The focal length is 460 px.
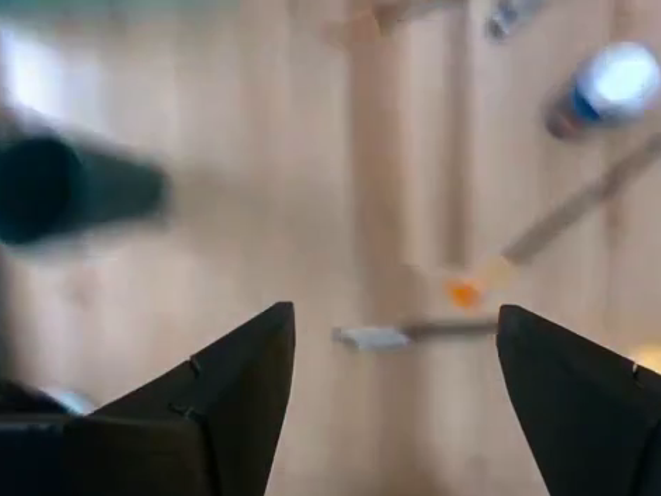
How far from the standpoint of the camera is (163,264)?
38.3cm

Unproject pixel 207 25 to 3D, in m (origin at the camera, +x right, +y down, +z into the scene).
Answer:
(-0.095, -0.172, 0.358)

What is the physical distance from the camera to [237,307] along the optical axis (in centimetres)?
37.0

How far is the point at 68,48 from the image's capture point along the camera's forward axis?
0.39m

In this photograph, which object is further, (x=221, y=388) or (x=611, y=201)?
(x=611, y=201)

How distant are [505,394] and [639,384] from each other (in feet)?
0.94

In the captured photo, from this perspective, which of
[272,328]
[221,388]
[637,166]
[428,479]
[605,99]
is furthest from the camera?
[428,479]

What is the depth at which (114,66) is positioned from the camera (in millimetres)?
379

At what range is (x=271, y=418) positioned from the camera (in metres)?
0.09

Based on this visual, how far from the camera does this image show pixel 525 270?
31.6cm

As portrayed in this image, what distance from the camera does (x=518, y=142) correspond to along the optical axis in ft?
1.02

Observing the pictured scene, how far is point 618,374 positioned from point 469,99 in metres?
0.28

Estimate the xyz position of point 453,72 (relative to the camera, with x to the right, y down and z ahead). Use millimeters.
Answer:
(88, -124, 318)

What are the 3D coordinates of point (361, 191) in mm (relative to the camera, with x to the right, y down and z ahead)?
(23, -42, 340)

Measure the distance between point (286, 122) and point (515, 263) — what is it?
199 millimetres

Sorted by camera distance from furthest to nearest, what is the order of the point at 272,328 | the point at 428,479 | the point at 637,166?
the point at 428,479 > the point at 637,166 > the point at 272,328

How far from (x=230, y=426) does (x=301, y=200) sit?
29.0 centimetres

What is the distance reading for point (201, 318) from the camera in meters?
0.38

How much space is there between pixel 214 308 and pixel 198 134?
0.14 m

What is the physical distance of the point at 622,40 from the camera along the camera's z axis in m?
0.29

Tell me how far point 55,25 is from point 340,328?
342 millimetres

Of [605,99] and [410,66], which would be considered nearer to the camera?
[605,99]

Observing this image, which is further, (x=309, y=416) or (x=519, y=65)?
(x=309, y=416)
